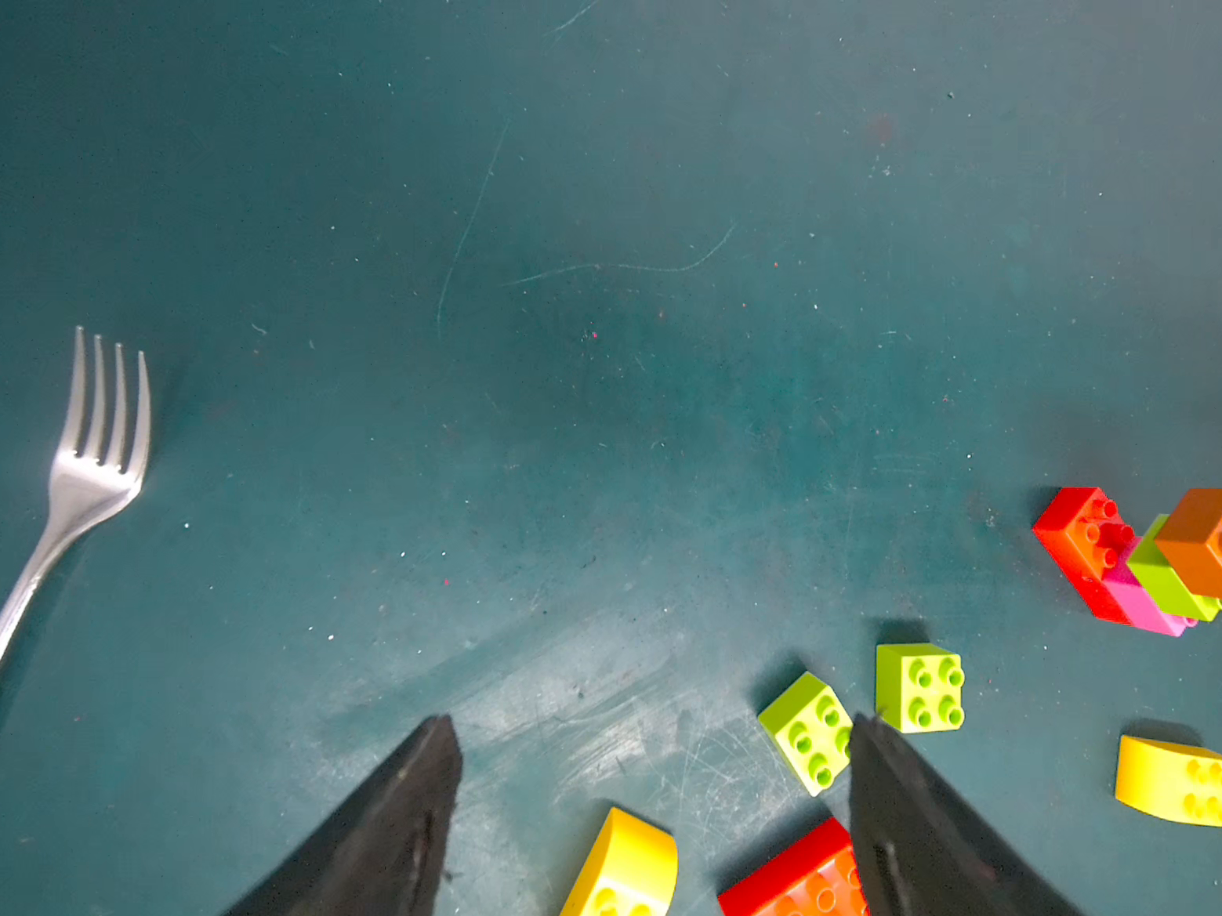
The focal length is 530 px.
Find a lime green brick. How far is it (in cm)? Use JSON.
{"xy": [919, 677], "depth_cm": 24.1}
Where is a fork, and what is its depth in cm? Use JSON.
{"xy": [94, 484], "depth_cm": 18.3}
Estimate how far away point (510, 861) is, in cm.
21.1
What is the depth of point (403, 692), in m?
0.20
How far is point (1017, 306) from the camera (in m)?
0.28
